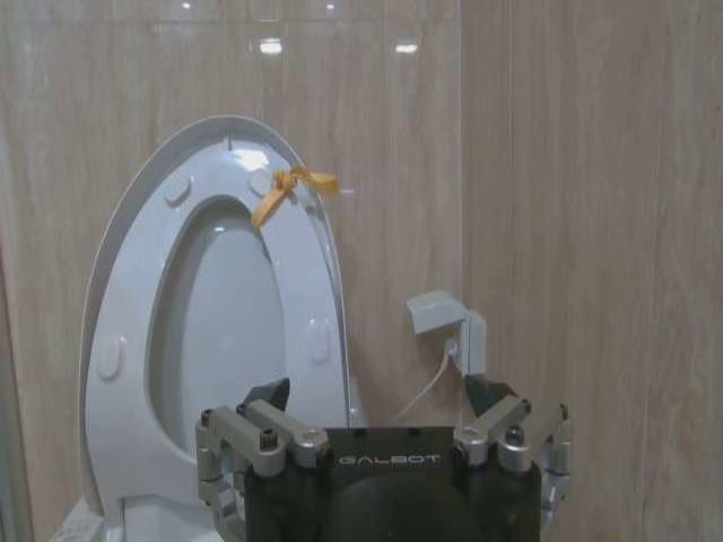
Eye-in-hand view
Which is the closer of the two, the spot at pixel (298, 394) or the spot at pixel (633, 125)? the spot at pixel (633, 125)
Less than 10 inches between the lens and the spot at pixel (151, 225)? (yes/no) no
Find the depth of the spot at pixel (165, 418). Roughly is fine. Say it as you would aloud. twenty-two inches
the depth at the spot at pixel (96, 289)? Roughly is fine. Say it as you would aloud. twenty-one inches
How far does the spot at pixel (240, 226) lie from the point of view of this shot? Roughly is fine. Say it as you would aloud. twenty-four inches
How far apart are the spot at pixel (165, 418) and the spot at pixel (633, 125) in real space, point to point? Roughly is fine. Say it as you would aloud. twenty-six inches
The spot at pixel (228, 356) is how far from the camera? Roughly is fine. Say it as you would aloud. twenty-three inches
